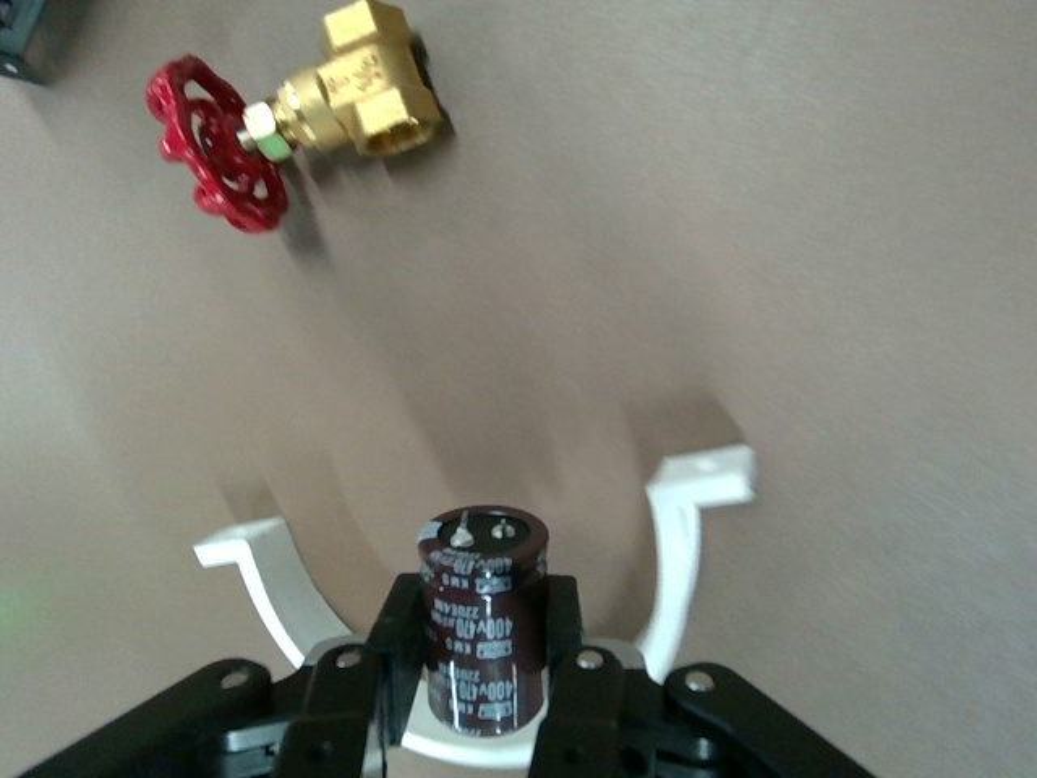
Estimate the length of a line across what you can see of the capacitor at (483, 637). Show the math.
Real size ~ 5.2 cm
Edges: (483, 506), (483, 736)
Size in the image = 736 - 506 = 230 px
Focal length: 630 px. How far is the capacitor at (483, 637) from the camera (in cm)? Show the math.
Depth = focal length * real size / size in the image = 630 * 5.2 / 230 = 14.2 cm
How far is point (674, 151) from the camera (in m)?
0.170
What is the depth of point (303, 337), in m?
0.225
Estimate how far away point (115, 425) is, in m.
0.269
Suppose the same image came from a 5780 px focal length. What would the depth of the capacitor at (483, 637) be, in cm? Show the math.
Depth = focal length * real size / size in the image = 5780 * 5.2 / 230 = 130.7 cm
